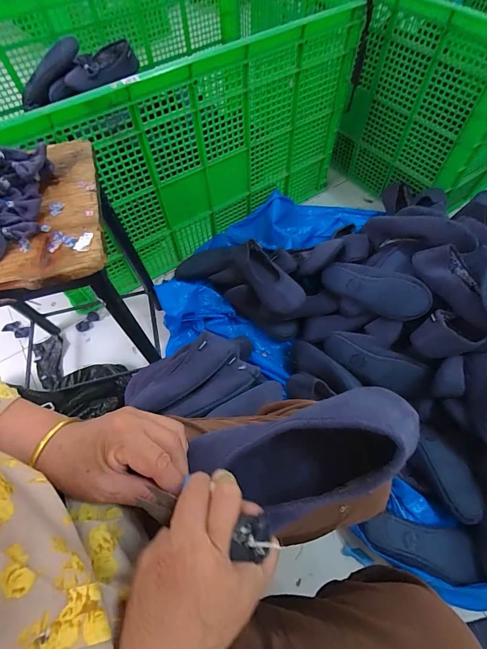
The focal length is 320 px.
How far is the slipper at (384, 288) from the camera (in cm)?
79.3
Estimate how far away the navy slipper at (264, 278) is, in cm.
81.3
